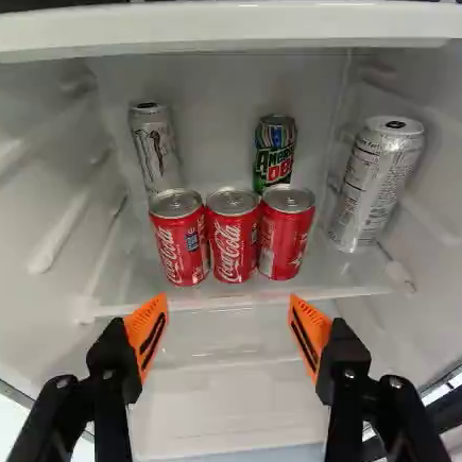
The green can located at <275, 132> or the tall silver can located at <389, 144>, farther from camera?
The green can
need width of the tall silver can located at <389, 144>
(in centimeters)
6.5 cm
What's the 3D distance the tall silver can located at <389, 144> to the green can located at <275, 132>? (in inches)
6.7 in
